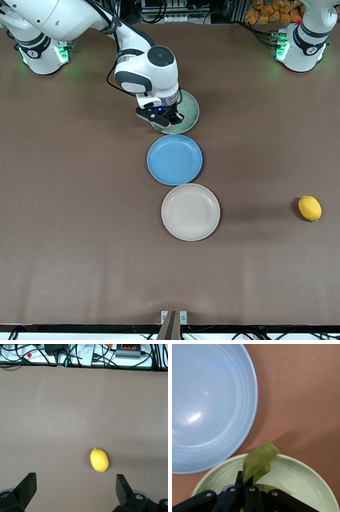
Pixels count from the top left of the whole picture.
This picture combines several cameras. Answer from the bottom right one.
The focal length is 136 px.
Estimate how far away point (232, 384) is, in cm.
17.5
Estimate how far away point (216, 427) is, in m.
0.180
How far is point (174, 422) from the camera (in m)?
0.184
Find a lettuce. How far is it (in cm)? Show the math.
Pixel: (259, 462)
Endpoints: (243, 475), (277, 448)
Apparent span = sqrt((277 - 243)^2 + (475 - 448)^2) = 43 px
True span: about 4.6 cm
Distance = focal length * true span / apparent span = 136 * 4.6 / 43 = 14.5 cm
